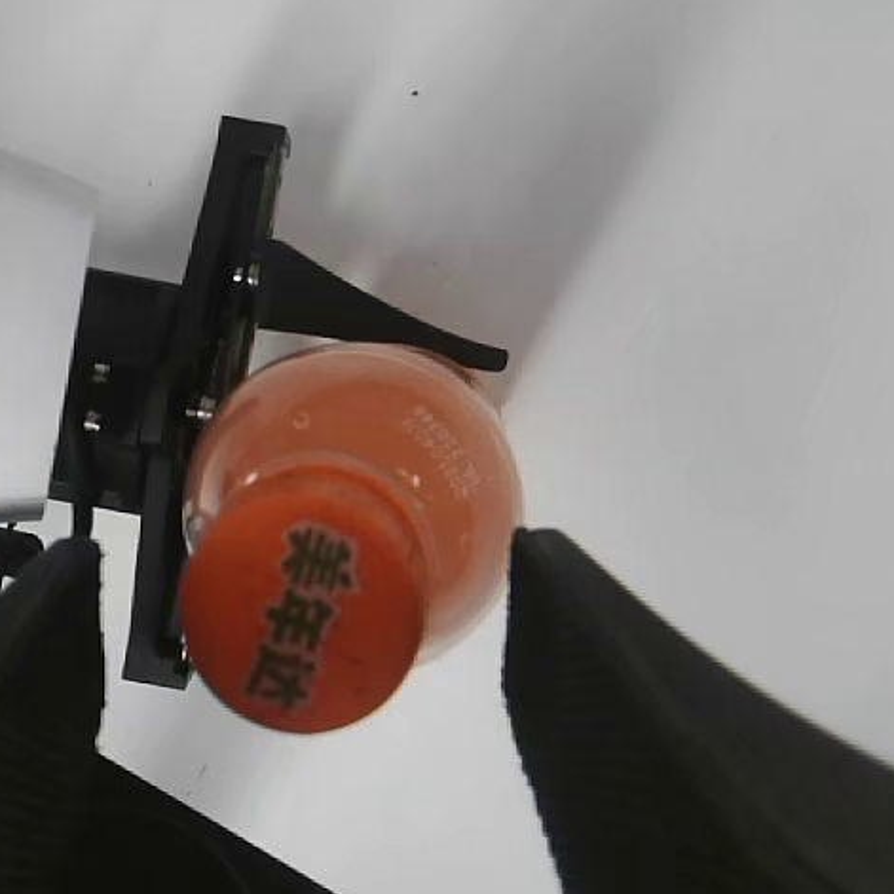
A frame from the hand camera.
What's the distance between the gripper's fingertips and the cap near x=304, y=621?

13mm

